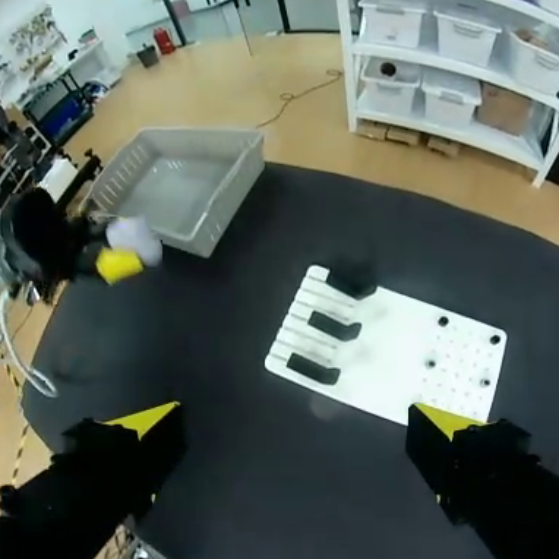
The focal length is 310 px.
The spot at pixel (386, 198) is 0 centimeters above the table.
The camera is 39 centimeters above the table.
